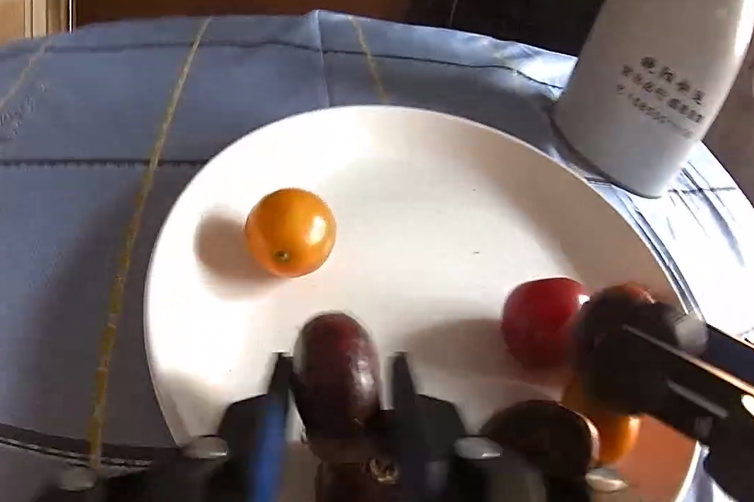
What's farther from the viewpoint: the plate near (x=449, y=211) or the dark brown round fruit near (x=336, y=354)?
The plate lies farther out.
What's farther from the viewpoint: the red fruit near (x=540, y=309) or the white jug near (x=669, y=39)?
The white jug lies farther out.
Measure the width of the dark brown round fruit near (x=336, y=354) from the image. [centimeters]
Just about 2.1cm.
